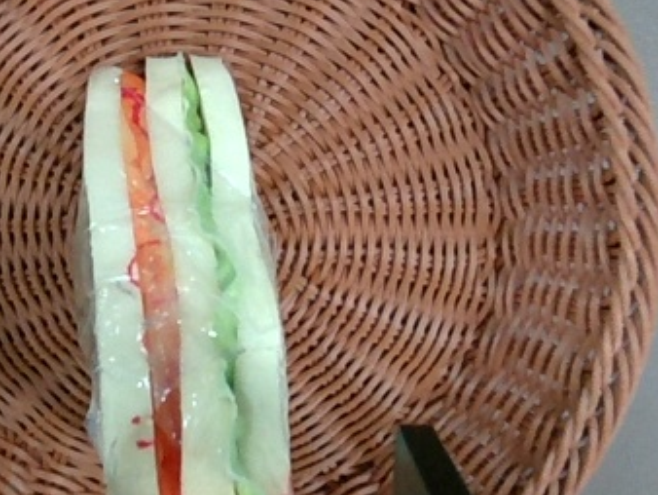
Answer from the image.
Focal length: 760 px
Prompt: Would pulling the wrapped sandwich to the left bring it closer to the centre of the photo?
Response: no

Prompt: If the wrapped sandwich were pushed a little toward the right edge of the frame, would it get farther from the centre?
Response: no

